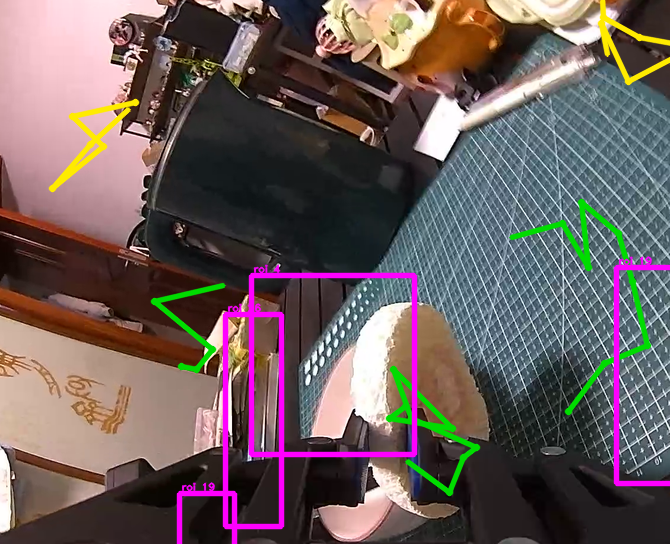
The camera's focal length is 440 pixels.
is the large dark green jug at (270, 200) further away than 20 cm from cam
Yep.
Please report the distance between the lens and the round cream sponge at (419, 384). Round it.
Approx. 13 cm.
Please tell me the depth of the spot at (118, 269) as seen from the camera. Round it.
Approx. 248 cm.
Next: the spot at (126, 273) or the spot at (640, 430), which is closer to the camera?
The spot at (640, 430).
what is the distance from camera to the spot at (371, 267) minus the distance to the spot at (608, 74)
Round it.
Approx. 22 cm.
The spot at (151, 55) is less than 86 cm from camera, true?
Nope.
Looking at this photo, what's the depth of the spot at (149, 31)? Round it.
Approx. 179 cm.
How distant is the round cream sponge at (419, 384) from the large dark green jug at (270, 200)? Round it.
Approx. 28 cm.
